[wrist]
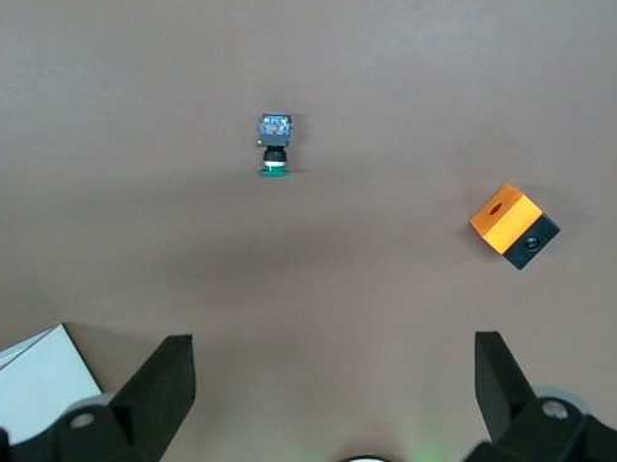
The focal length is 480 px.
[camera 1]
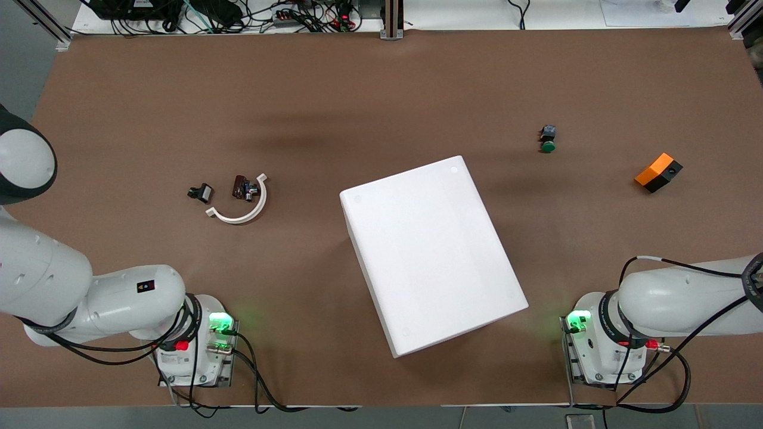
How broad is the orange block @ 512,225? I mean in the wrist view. 9cm
